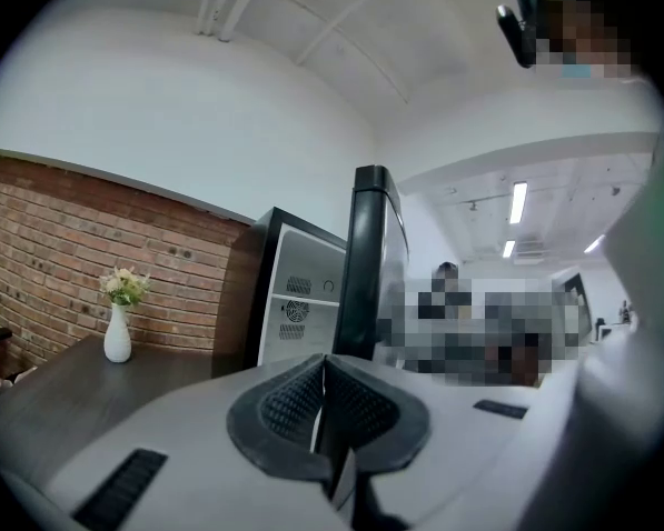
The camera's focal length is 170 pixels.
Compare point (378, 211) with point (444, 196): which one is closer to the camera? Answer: Point (378, 211).
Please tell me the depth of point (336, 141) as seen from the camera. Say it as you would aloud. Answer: One hundred twenty-one centimetres.
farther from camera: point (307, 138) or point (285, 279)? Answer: Point (307, 138).
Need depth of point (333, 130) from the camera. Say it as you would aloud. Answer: One hundred nineteen centimetres.
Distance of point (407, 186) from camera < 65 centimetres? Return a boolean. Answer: False
